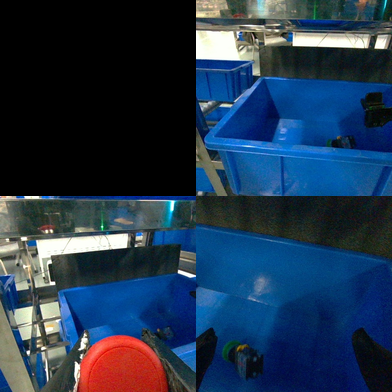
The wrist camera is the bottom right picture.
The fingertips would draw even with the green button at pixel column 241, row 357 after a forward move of 3.3 inches.
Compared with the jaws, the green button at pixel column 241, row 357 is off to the left.
